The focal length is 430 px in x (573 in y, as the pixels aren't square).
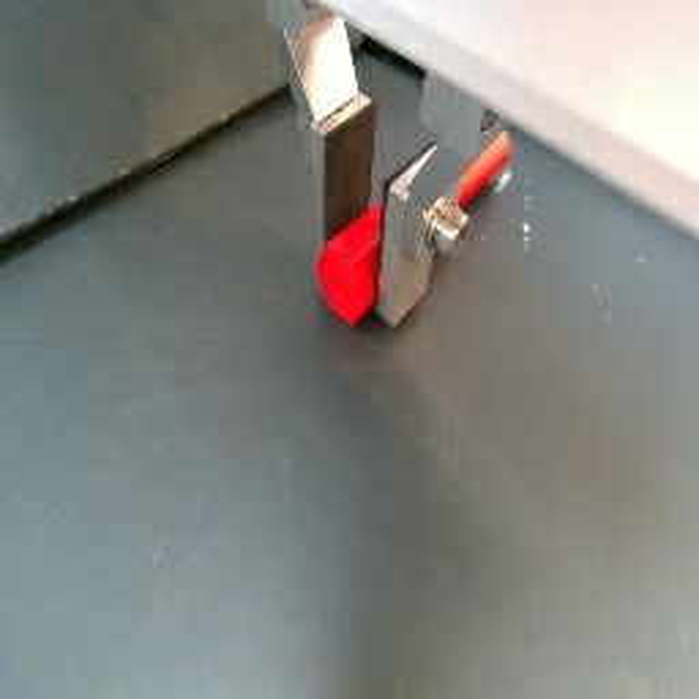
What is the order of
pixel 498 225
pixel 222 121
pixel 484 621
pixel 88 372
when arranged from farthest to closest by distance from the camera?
1. pixel 222 121
2. pixel 498 225
3. pixel 88 372
4. pixel 484 621

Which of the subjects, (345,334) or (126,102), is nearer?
(345,334)

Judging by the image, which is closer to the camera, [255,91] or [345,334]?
[345,334]

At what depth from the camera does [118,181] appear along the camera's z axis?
186 mm

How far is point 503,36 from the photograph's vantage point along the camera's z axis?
68 millimetres

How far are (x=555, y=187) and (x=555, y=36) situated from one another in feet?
0.482

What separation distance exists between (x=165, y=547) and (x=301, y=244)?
0.324 ft

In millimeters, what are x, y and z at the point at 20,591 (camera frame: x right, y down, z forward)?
(-78, 43, 103)

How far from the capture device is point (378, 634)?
98 mm

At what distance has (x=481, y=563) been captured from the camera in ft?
0.348

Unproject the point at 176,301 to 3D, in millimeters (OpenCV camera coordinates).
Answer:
(-60, -14, 154)

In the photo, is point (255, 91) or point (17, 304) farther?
point (255, 91)

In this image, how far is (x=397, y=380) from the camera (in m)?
0.136

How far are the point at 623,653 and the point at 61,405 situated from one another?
0.159 meters

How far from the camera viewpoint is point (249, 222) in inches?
7.03

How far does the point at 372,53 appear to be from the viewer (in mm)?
268

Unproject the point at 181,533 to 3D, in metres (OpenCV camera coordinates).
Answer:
(-0.041, 0.035, 0.110)

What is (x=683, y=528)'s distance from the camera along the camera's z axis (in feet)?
0.364

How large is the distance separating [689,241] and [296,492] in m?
0.176

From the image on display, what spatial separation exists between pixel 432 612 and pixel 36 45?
210mm

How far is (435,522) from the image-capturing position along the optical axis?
0.112 m

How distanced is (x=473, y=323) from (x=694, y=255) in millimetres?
99

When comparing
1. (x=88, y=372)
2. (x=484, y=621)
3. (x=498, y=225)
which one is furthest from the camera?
(x=498, y=225)
